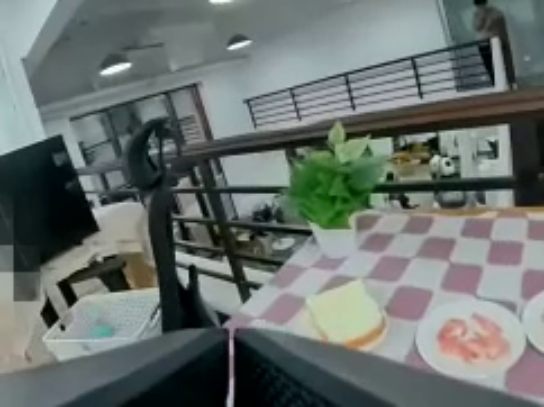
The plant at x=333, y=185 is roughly 18.8 cm across.
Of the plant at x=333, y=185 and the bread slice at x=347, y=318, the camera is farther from the plant.
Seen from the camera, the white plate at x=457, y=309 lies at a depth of 44.8 cm.
